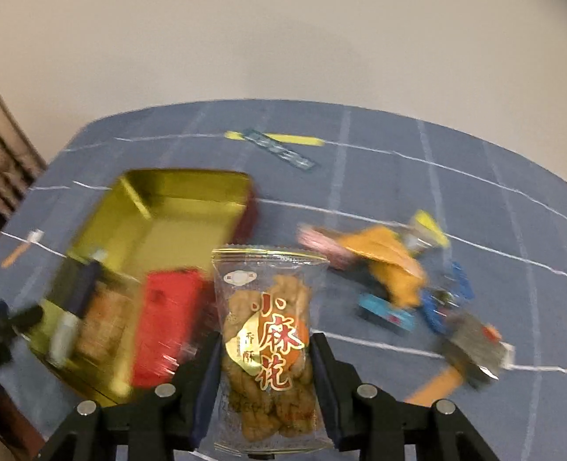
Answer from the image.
Which sits in front relative to the camera, the point at column 142, row 192 or the point at column 333, row 416? -> the point at column 333, row 416
Distance of the point at column 240, row 432 from the lens? -> 8.5 cm
how far the point at column 277, row 154 from the point at column 247, row 102 -> 17.8 cm
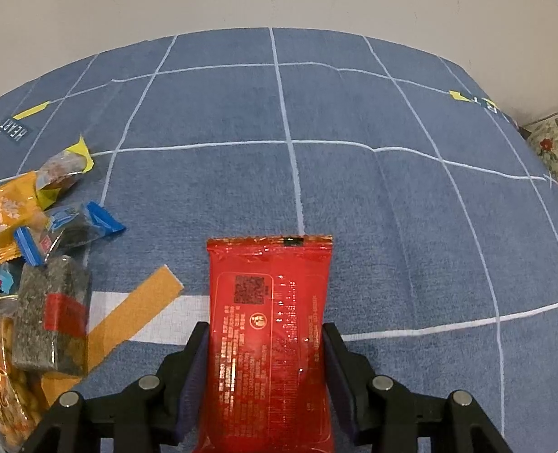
Which sits in front relative to the camera, the point at column 365, row 310 or the point at column 193, row 400? -> the point at column 193, row 400
Distance of the point at column 449, row 301 from the lens? -> 13.2 cm
how far the point at column 106, row 298 from the point at column 106, row 194 -> 7.3 cm
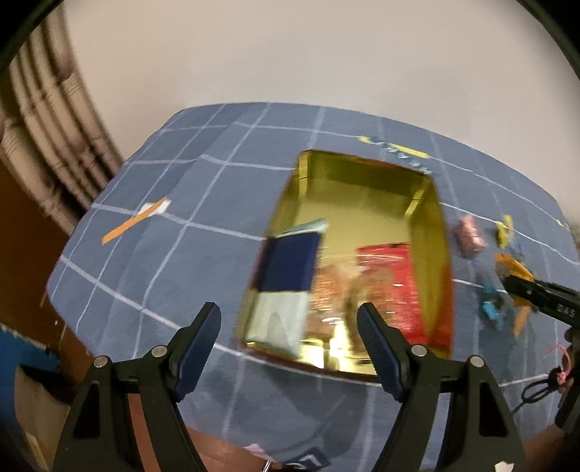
Which sits in front relative to the camera, the point at column 331, row 435 or the point at column 194, row 186? -> the point at column 331, row 435
Distance of the point at column 134, row 321 from the lens? -> 19.4 cm
how far the point at column 331, row 435 from the point at column 291, row 85 -> 58.7 cm
